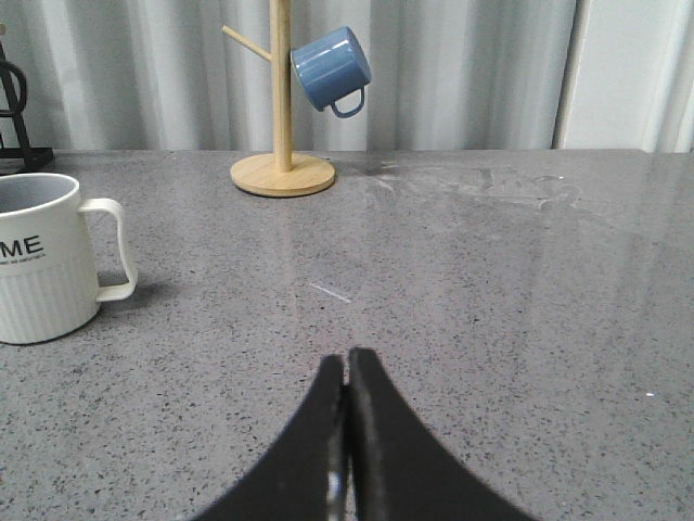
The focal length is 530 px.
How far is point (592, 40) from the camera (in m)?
0.710
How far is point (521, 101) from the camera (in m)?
0.766
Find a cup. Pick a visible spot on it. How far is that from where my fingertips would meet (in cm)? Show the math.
Where the fingertips would meet: at (354, 393), depth ≈ 11.7 cm
Cup: at (51, 293), depth ≈ 34.4 cm
Forward = object depth - fingertip depth = 34.4 - 11.7 = 22.7 cm
Right of the fingertips ≈ -19.3 cm
Down from the fingertips ≈ -0.3 cm
Distance = √(forward² + right² + down²) = √(22.7² + (-19.3)² + (-0.3)²) = 29.8 cm
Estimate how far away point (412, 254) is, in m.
0.472
